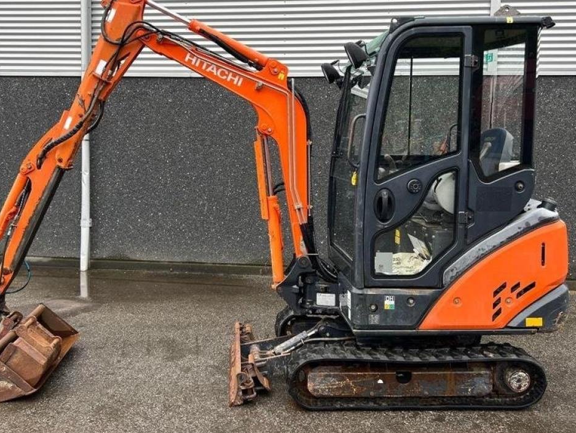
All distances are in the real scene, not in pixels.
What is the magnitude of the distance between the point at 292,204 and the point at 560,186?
4.28 meters

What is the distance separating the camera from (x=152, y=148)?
6841mm

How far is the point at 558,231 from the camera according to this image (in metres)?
3.39

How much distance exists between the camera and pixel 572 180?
6.41 meters

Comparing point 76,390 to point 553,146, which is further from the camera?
point 553,146

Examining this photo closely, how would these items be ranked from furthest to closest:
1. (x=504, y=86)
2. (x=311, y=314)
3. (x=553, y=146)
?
(x=553, y=146) → (x=311, y=314) → (x=504, y=86)

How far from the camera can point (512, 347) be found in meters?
3.57

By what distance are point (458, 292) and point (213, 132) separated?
428 cm

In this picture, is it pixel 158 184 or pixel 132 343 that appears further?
pixel 158 184

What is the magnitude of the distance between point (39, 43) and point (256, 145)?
4.74 m

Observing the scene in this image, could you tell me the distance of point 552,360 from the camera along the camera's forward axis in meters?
4.38

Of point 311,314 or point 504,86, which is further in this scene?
point 311,314

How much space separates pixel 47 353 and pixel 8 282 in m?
0.59

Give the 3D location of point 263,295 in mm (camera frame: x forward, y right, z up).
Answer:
(6027, -287, -899)

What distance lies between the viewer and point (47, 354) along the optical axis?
12.1 ft

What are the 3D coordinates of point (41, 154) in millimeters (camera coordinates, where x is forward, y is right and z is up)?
(3658, -1775, 443)

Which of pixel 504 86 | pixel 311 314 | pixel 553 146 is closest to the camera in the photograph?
pixel 504 86

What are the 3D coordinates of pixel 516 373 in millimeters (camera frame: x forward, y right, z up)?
(3456, 1466, -1004)

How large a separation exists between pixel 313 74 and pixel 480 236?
388cm

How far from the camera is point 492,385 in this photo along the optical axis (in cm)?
349

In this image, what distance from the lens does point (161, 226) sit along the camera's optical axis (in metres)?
6.94

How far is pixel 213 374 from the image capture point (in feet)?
13.1

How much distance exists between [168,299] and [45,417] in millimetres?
2479
